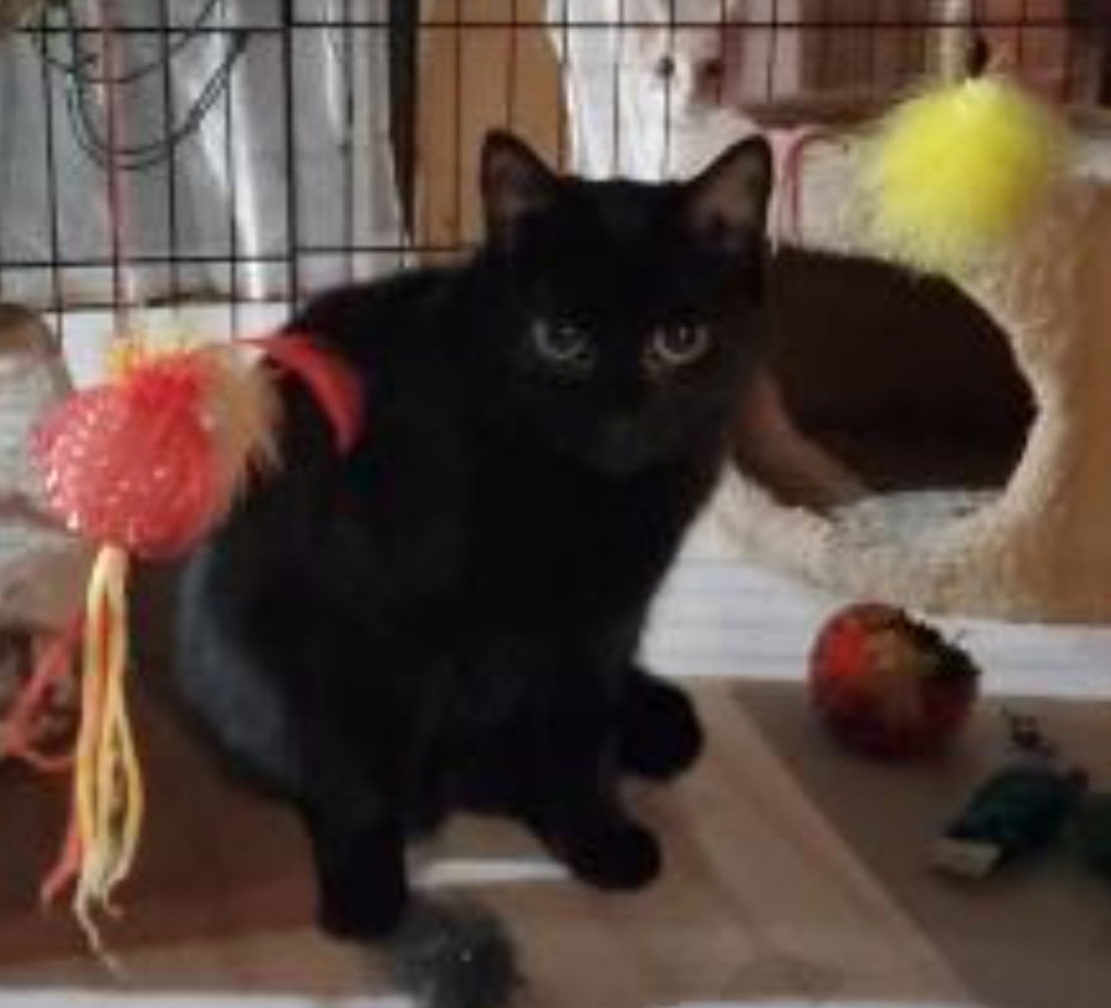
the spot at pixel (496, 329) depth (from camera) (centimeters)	102
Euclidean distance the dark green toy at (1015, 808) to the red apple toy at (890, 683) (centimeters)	8
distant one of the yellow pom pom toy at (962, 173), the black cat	yellow pom pom toy
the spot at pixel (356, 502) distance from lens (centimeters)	102
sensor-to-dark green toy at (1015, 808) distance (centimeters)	114
